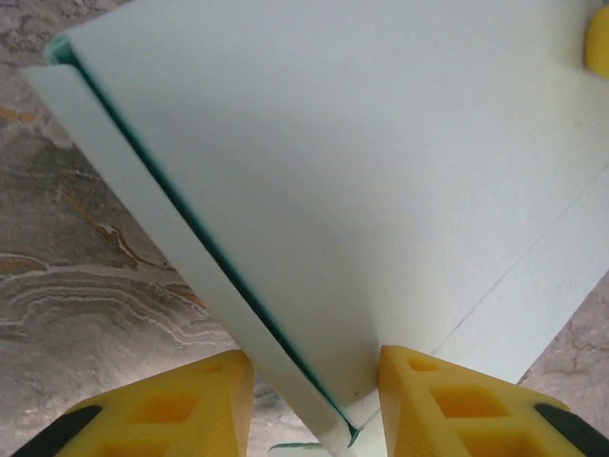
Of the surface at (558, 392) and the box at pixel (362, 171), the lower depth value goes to the box at pixel (362, 171).
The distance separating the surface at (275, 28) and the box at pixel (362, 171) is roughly 1.3 inches.
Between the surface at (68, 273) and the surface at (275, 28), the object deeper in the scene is the surface at (68, 273).
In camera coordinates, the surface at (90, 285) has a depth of 3.9 inches.
